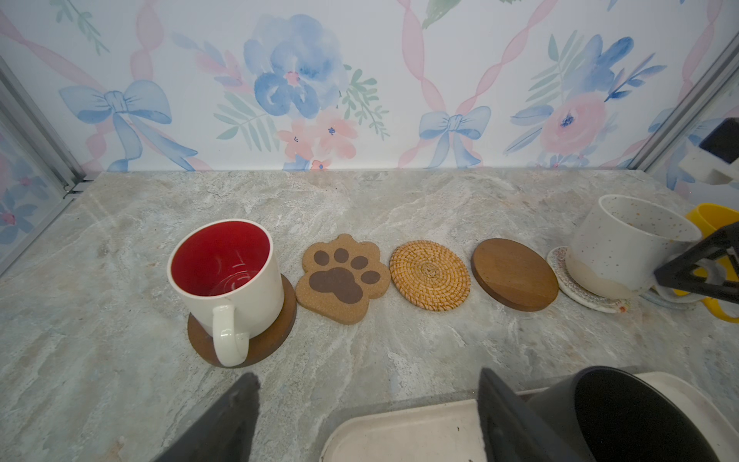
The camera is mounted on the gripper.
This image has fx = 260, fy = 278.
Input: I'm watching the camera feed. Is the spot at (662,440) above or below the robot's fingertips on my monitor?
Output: below
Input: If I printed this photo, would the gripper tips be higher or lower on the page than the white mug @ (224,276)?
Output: lower
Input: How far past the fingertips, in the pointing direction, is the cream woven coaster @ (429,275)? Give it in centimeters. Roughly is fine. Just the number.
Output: 22
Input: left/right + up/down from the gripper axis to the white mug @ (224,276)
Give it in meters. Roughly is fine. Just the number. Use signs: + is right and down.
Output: (-0.14, 0.07)
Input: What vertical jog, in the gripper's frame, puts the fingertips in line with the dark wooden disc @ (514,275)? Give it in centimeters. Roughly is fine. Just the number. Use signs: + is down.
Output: 11
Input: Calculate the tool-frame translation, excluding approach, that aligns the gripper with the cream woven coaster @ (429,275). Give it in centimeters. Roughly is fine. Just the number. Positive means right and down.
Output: (9, 11)
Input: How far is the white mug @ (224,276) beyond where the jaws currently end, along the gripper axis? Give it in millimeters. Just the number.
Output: 166
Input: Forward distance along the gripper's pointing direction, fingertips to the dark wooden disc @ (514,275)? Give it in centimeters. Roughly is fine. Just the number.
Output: 22
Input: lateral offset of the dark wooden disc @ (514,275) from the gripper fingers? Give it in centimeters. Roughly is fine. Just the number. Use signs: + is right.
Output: 20
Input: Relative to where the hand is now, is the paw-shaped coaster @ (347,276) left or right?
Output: left
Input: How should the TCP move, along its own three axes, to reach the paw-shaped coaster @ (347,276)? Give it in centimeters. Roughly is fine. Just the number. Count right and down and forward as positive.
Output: (-2, 10, 21)
